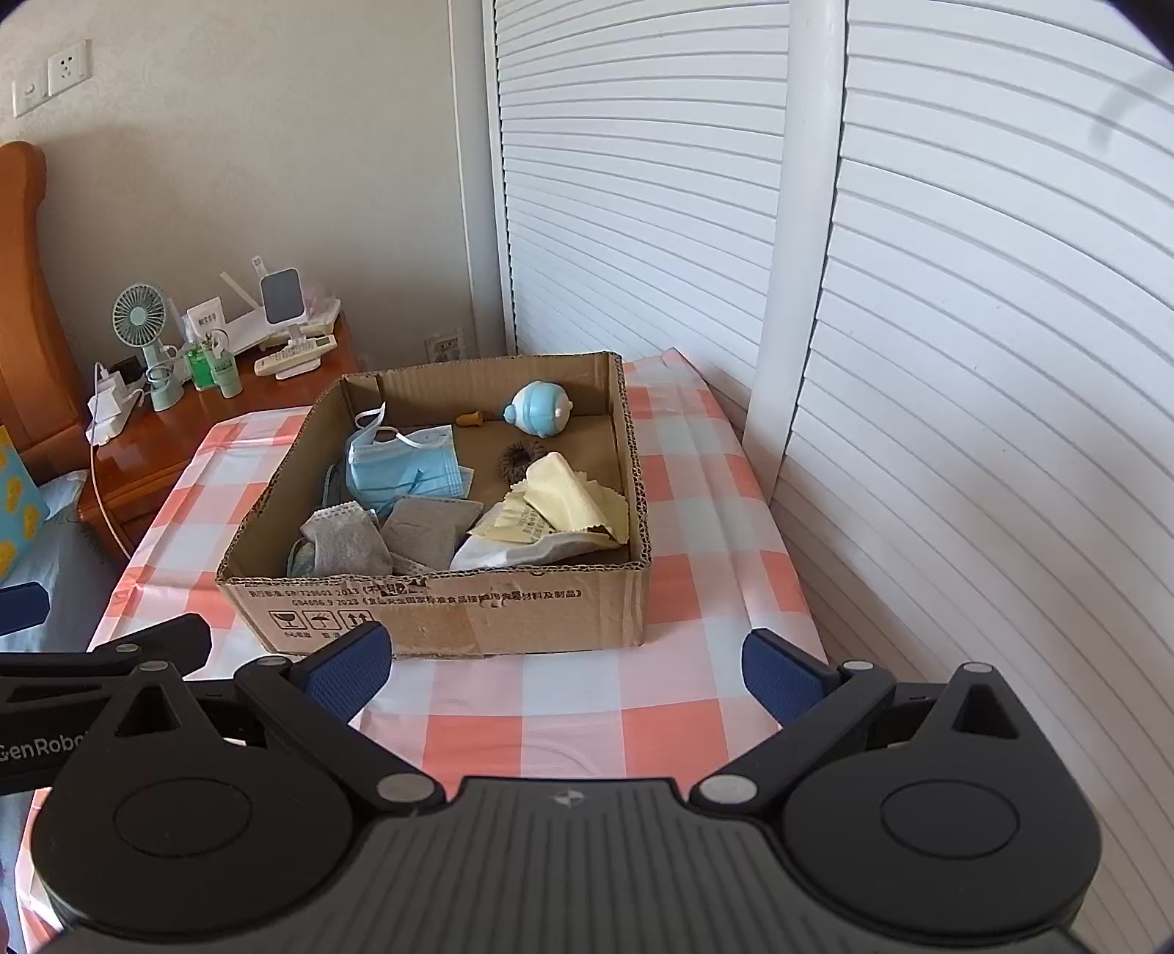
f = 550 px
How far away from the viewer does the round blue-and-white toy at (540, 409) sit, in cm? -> Looks like 44.1 cm.
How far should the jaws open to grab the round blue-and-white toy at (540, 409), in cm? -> That'd be about 4.9 cm.
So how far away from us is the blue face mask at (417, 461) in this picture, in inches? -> Its depth is about 15.7 in.
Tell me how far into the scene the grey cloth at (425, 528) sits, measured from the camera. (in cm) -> The grey cloth at (425, 528) sits about 34.9 cm away.
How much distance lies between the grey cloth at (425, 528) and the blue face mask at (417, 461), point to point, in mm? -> Approximately 72 mm.
